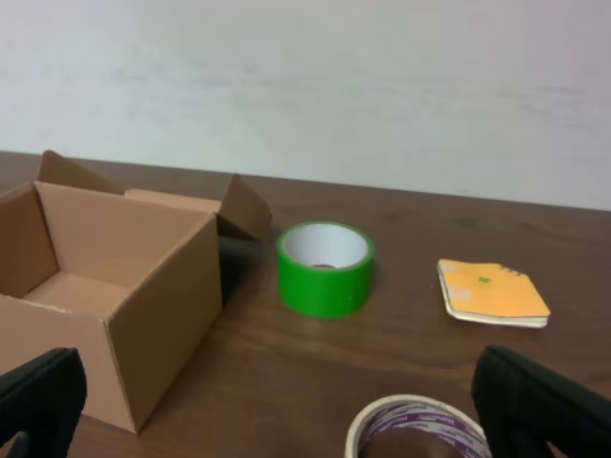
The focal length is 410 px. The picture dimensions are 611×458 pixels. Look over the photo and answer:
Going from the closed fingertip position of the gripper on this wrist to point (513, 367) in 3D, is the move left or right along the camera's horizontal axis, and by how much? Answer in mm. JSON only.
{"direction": "right", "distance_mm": 48}

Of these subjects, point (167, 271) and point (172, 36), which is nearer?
point (167, 271)

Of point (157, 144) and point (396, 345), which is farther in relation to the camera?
point (157, 144)

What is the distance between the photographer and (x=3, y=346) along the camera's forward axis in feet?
0.81

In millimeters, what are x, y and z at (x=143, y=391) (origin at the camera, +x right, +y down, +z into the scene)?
(-103, 103, 254)

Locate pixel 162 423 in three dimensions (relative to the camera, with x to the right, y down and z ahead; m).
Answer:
(-0.096, 0.129, 0.268)

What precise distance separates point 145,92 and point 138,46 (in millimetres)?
65

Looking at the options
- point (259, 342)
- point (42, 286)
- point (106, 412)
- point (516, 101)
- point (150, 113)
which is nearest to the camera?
point (106, 412)

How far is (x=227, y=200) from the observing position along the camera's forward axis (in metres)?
0.33

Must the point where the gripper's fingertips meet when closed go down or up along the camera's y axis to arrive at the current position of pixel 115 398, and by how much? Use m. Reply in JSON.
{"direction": "down", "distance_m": 0.067}

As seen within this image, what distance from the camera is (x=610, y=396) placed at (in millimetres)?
309

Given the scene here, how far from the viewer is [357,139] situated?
58.8 centimetres

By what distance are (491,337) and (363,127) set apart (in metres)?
0.33

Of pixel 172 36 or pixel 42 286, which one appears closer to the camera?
pixel 42 286

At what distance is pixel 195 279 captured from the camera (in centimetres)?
30.2

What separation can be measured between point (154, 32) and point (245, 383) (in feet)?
1.67

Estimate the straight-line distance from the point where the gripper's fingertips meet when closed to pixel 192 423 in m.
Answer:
0.21

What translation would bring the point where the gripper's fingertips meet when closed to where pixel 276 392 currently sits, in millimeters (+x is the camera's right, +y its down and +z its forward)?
(-14, 83, 200)

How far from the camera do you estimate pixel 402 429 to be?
27.5 centimetres

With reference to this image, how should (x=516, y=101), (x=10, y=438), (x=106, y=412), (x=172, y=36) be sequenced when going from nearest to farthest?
(x=10, y=438)
(x=106, y=412)
(x=516, y=101)
(x=172, y=36)

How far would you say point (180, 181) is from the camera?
0.61 metres

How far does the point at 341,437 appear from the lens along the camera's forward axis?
10.58 inches

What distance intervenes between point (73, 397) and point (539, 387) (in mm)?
95

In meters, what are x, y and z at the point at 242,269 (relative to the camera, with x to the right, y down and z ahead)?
(-0.066, 0.041, 0.425)

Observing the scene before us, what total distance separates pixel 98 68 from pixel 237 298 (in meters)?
0.47

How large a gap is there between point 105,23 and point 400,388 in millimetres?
616

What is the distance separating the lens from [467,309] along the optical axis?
1.179 feet
